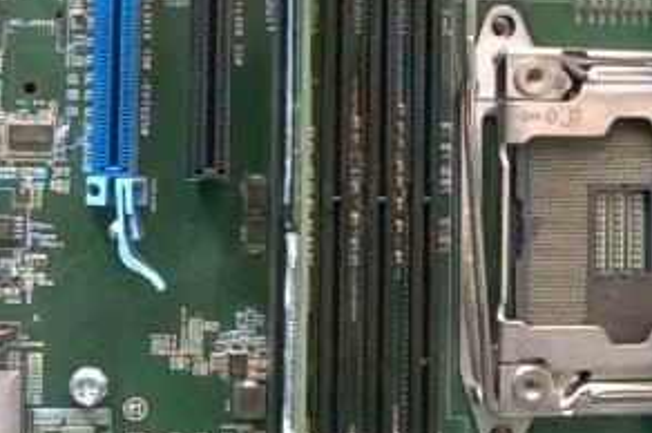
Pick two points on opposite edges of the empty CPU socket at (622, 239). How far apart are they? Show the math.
Physical size ~ 8.3 cm
Opposite edges: (620, 53), (625, 412)
Apparent size = sqrt((625 - 620)**2 + (412 - 53)**2) = 359 px
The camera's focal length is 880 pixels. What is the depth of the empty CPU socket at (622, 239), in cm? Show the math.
Distance = focal length * physical size / apparent size = 880 * 8.3 / 359 = 20.3 cm
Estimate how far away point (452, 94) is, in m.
0.201
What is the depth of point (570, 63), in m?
0.201
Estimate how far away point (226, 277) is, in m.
0.197
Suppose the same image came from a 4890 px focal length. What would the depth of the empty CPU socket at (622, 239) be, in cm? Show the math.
Distance = focal length * physical size / apparent size = 4890 * 8.3 / 359 = 113.1 cm
